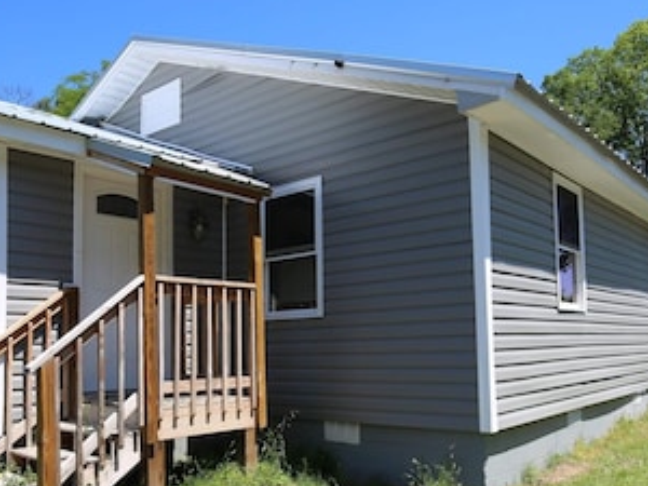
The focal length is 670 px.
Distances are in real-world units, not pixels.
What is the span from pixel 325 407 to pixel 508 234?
2.54m

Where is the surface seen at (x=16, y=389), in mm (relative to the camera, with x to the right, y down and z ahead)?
(-2948, 1409, 6265)

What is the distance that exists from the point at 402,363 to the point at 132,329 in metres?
3.15

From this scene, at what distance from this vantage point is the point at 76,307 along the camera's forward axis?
264 inches

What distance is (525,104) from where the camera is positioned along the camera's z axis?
6063 millimetres

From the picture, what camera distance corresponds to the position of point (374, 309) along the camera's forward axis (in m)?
6.64

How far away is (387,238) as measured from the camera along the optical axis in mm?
6628

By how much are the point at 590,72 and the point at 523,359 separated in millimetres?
31305

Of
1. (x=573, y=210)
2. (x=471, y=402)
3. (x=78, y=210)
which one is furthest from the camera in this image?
(x=573, y=210)

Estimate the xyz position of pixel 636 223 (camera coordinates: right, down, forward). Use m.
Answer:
(5.11, -0.29, 11.09)

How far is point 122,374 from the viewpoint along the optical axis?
524 centimetres

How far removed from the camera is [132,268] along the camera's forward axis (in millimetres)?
7735

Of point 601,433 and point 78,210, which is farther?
point 601,433

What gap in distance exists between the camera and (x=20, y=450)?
581 cm

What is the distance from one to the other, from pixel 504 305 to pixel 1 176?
497 centimetres

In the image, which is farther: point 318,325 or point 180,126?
point 180,126

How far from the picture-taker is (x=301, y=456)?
6.80 m

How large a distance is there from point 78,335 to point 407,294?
3.00 meters

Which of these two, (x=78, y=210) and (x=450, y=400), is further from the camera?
(x=78, y=210)

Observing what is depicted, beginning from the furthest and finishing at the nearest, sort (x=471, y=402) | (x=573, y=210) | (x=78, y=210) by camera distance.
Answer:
(x=573, y=210)
(x=78, y=210)
(x=471, y=402)

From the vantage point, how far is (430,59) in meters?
6.04

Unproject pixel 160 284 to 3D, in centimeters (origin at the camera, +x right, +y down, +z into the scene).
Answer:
(-141, 36, 577)

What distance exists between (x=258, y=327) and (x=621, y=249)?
20.8ft
